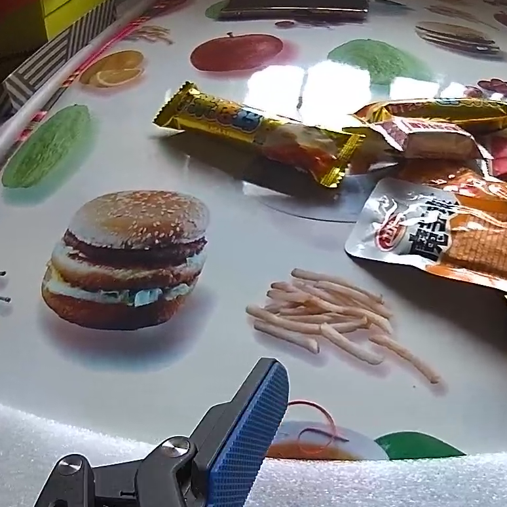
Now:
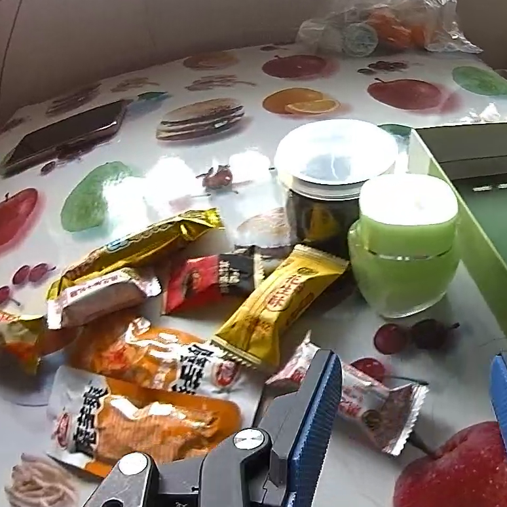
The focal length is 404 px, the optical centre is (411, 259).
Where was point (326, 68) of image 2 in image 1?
out of view
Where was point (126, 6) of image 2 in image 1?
out of view
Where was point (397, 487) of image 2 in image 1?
out of view
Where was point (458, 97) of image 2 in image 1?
out of view
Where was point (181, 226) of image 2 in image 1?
out of view
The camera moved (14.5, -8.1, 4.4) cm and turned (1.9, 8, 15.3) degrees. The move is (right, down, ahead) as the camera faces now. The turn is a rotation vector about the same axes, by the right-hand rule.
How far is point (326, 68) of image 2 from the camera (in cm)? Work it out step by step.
Same point in image 1: out of view, so can't triangulate
Estimated depth ≈ 45.1 cm
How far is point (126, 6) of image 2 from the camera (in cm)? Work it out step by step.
Same point in image 1: out of view, so can't triangulate
Estimated depth ≈ 38.9 cm
